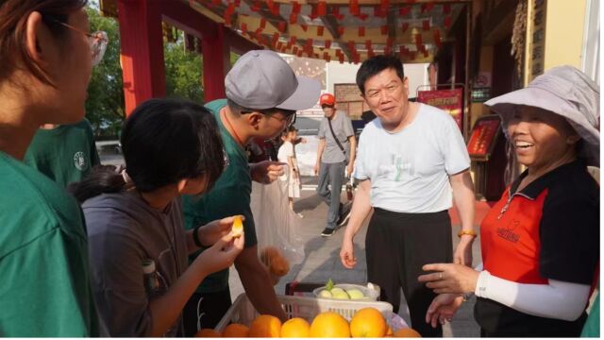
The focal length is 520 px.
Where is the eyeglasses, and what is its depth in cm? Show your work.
Position in the image: (274, 111)
Opposite edges: (242, 111), (294, 118)
Size in pixels = √((294 - 242)² + (118 - 111)²) = 52 px
Physical size ≈ 16.3 cm
Distance from the camera = focal length × physical size / size in pixels = 520 × 16.3 / 52 = 163.0 cm
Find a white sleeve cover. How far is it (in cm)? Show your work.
Position in the image: (536, 297)
Opposite edges: (476, 287), (586, 304)
Size in pixels = √((586 - 476)² + (304 - 287)²) = 111 px
Physical size ≈ 25.2 cm
Distance from the camera = focal length × physical size / size in pixels = 520 × 25.2 / 111 = 118.1 cm
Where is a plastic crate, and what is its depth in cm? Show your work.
Position in the image: (301, 308)
Opposite edges: (226, 314), (392, 306)
Size in pixels = √((392 - 226)² + (314 - 306)²) = 166 px
Physical size ≈ 46.9 cm
Distance from the camera = focal length × physical size / size in pixels = 520 × 46.9 / 166 = 146.9 cm
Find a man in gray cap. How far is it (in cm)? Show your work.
Position in the image: (231, 192)
Opposite edges: (214, 325), (268, 53)
Size in pixels = √((268 - 214)² + (325 - 53)²) = 277 px
Physical size ≈ 80.4 cm
Distance from the camera = focal length × physical size / size in pixels = 520 × 80.4 / 277 = 150.9 cm
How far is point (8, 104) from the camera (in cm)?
82.8
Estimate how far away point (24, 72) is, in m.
0.82
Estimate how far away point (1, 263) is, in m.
0.72
